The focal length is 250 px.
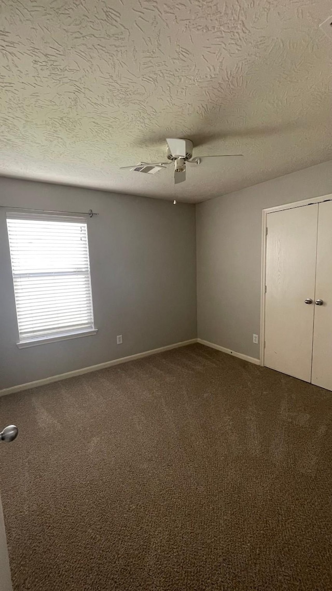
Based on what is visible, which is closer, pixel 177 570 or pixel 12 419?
pixel 177 570

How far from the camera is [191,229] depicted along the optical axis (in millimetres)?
4215

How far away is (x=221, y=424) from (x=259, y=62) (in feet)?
8.32

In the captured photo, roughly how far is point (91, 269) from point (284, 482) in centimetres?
293

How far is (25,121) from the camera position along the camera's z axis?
1.66m

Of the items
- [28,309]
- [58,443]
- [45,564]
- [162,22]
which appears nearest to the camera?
[162,22]

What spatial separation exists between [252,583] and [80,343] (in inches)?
109

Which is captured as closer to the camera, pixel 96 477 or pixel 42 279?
pixel 96 477

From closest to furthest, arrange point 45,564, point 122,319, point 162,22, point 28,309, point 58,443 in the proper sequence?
point 162,22 → point 45,564 → point 58,443 → point 28,309 → point 122,319

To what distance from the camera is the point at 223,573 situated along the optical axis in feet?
3.82

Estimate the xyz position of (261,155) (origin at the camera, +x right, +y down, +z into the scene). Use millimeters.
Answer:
(891, -1308, 2301)

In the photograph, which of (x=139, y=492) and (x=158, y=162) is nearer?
(x=139, y=492)

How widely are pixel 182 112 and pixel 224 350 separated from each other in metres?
3.26

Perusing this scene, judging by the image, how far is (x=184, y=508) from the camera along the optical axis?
148 cm

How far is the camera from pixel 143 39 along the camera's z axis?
109cm

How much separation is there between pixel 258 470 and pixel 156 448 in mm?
762

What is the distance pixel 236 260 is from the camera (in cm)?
362

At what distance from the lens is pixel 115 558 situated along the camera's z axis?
1.24 metres

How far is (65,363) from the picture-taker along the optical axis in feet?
10.6

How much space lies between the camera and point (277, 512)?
4.71 feet

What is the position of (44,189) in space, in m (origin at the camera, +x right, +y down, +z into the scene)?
(-1.45, -1.27, 2.94)

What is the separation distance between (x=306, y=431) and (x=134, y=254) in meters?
2.88

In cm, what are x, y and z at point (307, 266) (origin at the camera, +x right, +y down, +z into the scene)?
(160, -33, 278)
